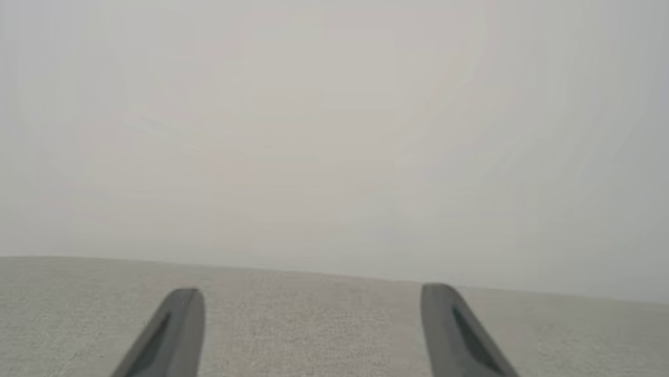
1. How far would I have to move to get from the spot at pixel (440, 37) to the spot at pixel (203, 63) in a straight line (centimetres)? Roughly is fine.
28 centimeters or so.
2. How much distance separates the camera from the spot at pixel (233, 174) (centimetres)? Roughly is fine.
Estimated at 69 centimeters.
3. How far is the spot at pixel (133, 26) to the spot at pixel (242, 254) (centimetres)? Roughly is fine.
Straight line: 30 centimeters.
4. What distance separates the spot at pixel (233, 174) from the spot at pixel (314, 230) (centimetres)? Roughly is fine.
The distance is about 13 centimeters.
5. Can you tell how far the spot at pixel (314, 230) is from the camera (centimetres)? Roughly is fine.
Roughly 72 centimeters from the viewpoint.
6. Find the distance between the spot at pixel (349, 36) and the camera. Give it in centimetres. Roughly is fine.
The depth is 65 centimeters.
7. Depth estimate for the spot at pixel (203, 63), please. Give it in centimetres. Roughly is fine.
The depth is 65 centimeters.
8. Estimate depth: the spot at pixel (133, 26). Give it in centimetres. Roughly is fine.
Maybe 63 centimeters.
